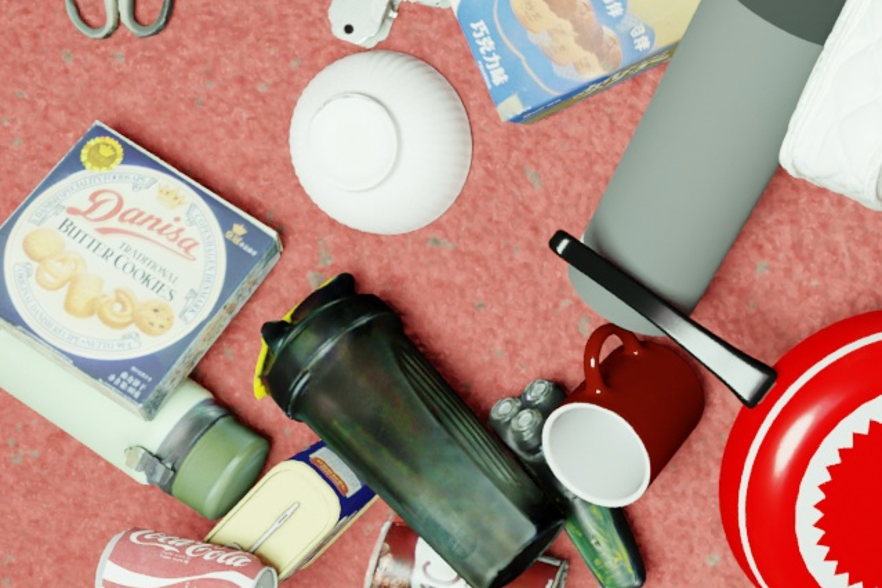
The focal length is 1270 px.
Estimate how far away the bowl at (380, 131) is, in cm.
79.9
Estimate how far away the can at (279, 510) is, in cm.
83.9
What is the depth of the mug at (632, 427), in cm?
77.7
